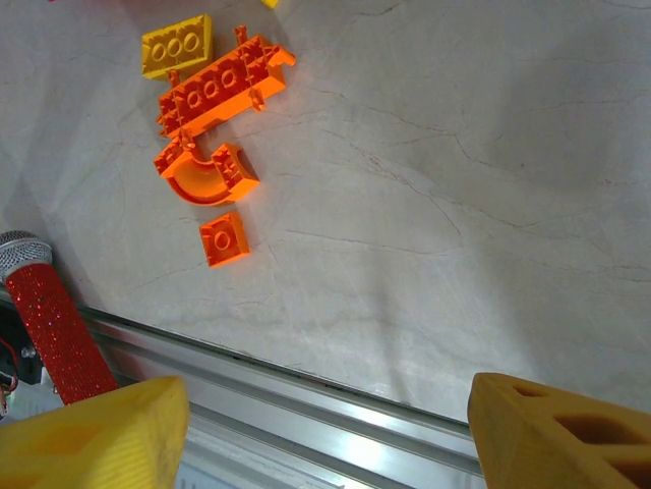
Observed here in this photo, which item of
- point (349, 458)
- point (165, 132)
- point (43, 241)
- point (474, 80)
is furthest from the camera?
point (43, 241)

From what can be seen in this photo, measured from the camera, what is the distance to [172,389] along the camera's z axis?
85 millimetres

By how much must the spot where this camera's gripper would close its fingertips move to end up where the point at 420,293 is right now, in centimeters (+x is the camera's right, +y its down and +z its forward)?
(5.7, -0.7, 14.3)

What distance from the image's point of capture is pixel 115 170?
35.1 centimetres

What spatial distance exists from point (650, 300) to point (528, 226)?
6.3 centimetres

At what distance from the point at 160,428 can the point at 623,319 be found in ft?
0.697

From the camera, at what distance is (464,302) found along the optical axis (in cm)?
22.5

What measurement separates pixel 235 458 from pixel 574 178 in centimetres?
28.9

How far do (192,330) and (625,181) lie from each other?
0.293 m

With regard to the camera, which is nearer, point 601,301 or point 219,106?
point 601,301

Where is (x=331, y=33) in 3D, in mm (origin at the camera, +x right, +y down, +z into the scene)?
(7, -139, 259)

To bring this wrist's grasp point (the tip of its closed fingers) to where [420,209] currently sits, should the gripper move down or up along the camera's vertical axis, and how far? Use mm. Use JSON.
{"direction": "up", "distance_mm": 57}

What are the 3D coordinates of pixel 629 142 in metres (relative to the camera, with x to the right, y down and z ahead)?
(0.149, -0.050, 0.191)

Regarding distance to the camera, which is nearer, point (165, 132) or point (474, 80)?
point (474, 80)

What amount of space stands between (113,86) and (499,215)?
1.104 ft

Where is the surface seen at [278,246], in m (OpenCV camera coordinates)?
(-0.030, 0.000, 0.278)

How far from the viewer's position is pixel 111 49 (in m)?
0.353

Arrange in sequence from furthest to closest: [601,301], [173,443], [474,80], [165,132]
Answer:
[165,132], [474,80], [601,301], [173,443]

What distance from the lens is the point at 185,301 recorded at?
0.316 metres

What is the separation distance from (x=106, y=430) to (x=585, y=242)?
217 mm

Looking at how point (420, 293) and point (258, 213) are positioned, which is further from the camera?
point (258, 213)

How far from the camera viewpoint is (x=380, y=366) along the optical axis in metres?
0.247

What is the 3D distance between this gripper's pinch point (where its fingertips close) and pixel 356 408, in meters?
0.178

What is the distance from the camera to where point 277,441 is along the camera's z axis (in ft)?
0.924

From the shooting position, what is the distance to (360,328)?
25.2 cm

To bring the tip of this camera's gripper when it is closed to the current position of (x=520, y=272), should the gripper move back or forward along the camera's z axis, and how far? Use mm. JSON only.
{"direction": "forward", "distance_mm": 120}

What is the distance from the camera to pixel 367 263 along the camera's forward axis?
0.250 metres
